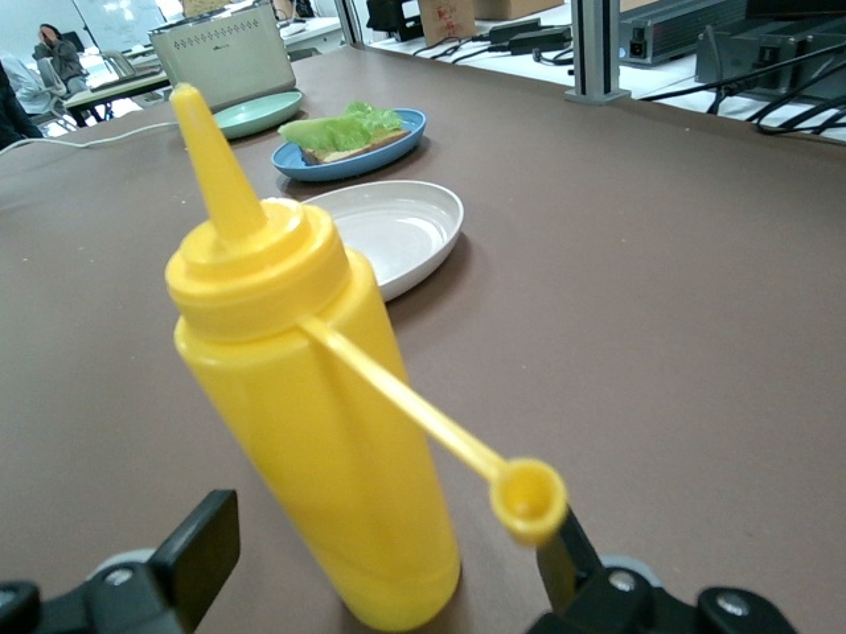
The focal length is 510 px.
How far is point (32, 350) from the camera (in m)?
0.426
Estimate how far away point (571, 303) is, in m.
0.316
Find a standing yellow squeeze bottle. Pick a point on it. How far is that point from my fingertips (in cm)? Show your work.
Where the fingertips would meet: pixel (392, 505), depth ≈ 16.4 cm
Standing yellow squeeze bottle: pixel (319, 436), depth ≈ 11.7 cm
Ahead = object depth − fingertip depth = 11.7 − 16.4 = -4.7 cm
Right of the fingertips ≈ -1.4 cm
Down from the fingertips ≈ -3.3 cm
Total distance = √(ahead² + right² + down²) = √((-4.7)² + (-1.4)² + (-3.3)²) = 5.9 cm
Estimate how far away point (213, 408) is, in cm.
31.2
